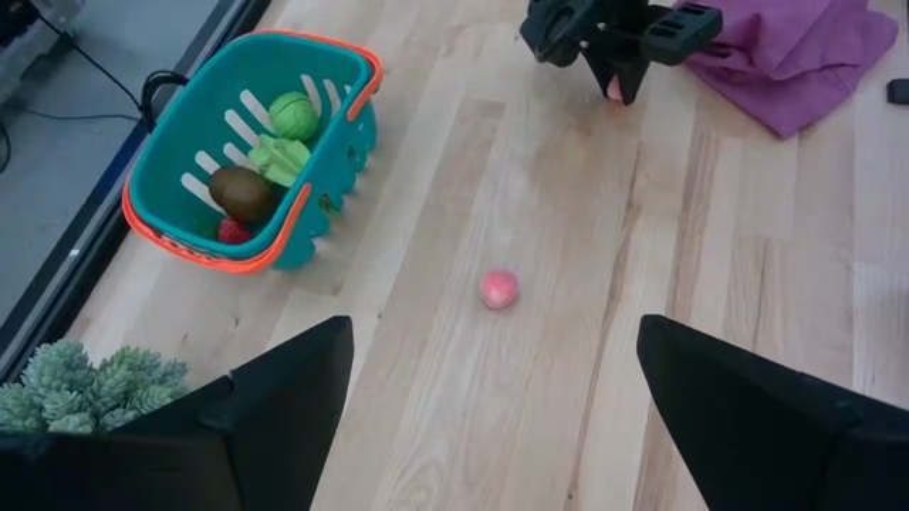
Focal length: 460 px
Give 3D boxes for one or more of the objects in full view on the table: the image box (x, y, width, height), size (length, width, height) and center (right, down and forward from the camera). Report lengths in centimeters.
1. teal plastic basket: [124, 31, 258, 242]; [22.9, 16.6, 10.1]; [-16.9, -8.8, 43.3] cm

